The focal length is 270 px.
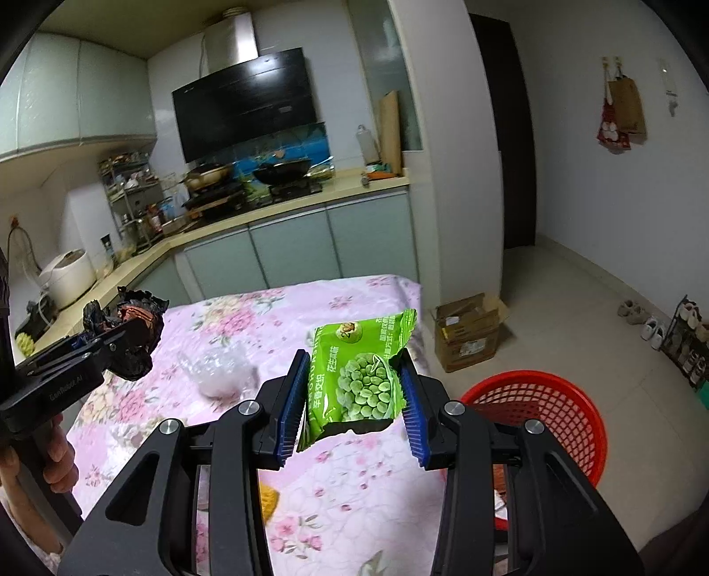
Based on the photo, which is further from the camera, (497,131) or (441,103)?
(497,131)

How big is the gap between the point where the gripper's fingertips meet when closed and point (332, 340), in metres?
0.026

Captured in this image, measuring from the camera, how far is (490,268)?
1.089 meters

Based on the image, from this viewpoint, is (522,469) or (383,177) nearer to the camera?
(522,469)

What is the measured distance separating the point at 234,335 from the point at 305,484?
32.2cm

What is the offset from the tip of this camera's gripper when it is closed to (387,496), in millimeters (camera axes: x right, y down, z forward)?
(31, 146, 62)

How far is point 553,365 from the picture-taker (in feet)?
3.181

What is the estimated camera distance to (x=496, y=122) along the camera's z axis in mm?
1539

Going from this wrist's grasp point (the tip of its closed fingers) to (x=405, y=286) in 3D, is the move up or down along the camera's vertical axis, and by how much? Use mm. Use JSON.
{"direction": "up", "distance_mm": 47}

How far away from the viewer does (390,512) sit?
0.175m

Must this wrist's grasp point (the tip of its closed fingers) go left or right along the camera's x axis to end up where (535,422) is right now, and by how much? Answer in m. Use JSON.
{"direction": "right", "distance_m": 0.056}

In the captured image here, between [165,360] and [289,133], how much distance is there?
148.6 cm

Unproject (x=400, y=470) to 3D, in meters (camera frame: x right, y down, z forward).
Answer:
(0.044, 0.164, 0.209)

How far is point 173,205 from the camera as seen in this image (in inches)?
55.08

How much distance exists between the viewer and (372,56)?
3.344 feet

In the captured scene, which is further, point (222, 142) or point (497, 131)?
point (497, 131)

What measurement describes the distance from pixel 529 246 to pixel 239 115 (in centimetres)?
241.8

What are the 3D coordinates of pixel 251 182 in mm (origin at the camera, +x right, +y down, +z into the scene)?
(-630, -686, 1546)

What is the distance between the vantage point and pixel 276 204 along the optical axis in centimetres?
112.9

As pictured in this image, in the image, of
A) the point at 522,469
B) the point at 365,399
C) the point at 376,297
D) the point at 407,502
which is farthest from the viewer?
the point at 376,297

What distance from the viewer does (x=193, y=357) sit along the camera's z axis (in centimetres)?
42.7

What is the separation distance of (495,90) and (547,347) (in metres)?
1.805

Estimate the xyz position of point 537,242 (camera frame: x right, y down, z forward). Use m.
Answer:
(1.667, -0.439, 2.010)

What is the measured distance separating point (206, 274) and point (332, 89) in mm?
1295

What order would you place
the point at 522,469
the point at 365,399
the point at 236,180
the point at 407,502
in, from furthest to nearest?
the point at 236,180 → the point at 407,502 → the point at 365,399 → the point at 522,469

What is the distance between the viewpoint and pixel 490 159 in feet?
2.826

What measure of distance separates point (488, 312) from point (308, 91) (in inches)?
58.20
